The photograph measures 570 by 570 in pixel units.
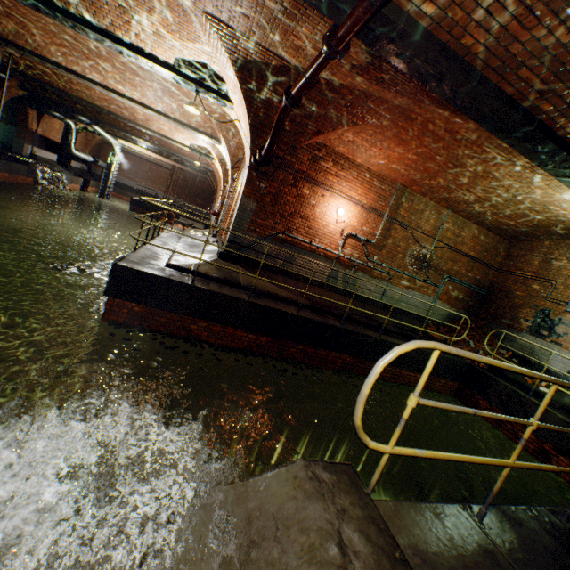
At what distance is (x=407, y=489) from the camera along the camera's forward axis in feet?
30.1

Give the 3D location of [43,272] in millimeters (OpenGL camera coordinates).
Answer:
(-13986, 695, -16484)

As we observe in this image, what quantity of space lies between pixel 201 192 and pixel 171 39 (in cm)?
2582

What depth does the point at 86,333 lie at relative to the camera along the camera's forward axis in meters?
11.9

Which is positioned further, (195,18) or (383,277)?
(383,277)

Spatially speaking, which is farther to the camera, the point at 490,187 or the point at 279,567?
the point at 490,187

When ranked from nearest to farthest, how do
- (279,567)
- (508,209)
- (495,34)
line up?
1. (279,567)
2. (495,34)
3. (508,209)

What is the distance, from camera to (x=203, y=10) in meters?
5.01

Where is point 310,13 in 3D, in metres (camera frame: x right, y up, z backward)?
(0.35, 3.74, -3.93)

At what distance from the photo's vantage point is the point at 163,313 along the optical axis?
19.7ft

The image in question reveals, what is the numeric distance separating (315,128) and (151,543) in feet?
25.2

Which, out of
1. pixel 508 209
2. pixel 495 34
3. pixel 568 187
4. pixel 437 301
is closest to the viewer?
pixel 495 34

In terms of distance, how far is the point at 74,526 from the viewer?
1.39 m

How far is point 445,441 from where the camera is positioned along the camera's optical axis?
8844 millimetres

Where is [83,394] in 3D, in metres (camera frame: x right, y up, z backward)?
(-4.23, -2.29, -5.98)

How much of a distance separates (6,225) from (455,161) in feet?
81.5

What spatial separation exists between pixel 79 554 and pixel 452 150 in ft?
27.0

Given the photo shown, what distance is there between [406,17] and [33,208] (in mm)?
26867

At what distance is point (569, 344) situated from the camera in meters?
8.58

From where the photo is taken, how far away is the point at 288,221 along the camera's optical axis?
8.48m

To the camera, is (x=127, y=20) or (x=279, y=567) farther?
(x=127, y=20)

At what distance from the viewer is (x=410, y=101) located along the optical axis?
17.1 ft

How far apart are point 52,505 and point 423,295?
11545 mm
